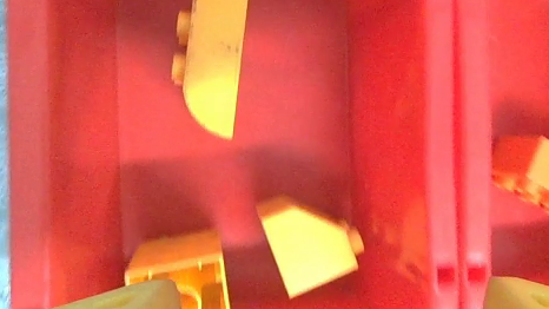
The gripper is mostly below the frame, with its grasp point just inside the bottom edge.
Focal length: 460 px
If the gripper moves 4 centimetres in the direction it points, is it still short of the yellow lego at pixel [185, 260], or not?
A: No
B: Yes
B: Yes
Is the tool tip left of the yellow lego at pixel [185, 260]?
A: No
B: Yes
A: No
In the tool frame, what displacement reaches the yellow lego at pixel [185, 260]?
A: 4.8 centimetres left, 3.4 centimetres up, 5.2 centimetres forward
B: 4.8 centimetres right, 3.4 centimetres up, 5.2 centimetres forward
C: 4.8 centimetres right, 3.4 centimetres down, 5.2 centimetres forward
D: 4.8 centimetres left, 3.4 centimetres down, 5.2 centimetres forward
D: 4.8 centimetres left, 3.4 centimetres down, 5.2 centimetres forward
